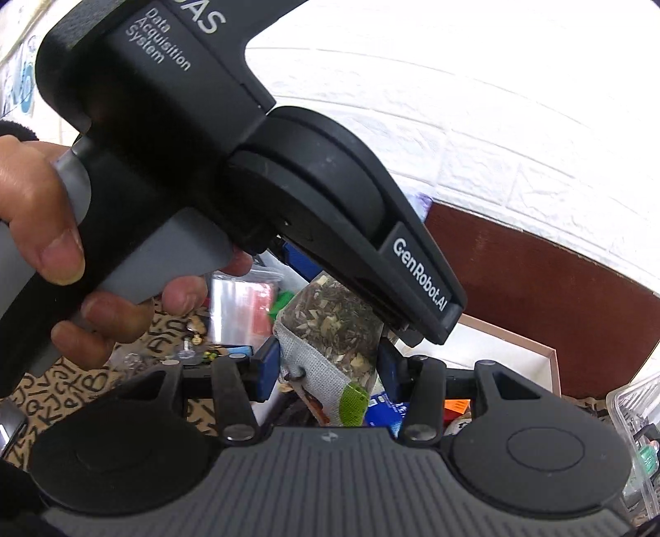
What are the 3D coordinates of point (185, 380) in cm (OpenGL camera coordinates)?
(-4.4, -3.3, -8.1)

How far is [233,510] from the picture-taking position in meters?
0.035

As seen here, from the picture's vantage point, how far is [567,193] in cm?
31.5

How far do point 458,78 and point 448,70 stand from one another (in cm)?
1.6

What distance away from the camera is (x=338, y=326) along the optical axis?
0.129 metres

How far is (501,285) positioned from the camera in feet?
1.221

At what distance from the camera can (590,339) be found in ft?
1.124

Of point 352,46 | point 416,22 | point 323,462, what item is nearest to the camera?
point 323,462

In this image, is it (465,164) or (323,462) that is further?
(465,164)

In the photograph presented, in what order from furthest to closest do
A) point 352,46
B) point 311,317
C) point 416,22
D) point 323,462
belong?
point 352,46, point 416,22, point 311,317, point 323,462

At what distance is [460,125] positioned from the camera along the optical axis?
1.089 ft

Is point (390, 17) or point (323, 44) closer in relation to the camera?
point (390, 17)

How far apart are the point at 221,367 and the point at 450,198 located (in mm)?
373

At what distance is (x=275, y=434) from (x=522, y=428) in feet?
0.174

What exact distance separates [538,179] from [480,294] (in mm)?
178

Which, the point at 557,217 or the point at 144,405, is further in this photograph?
the point at 557,217

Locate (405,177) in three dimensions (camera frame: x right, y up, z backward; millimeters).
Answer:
(99, 124, -389)

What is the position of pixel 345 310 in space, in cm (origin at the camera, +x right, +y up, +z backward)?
(0.6, -1.7, -13.3)

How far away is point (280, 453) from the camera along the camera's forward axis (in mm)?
50

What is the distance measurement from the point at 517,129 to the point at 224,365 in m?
0.403

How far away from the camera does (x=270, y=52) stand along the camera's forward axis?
35.7 cm

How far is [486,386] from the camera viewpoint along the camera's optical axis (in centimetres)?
7.3

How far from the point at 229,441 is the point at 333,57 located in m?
0.429
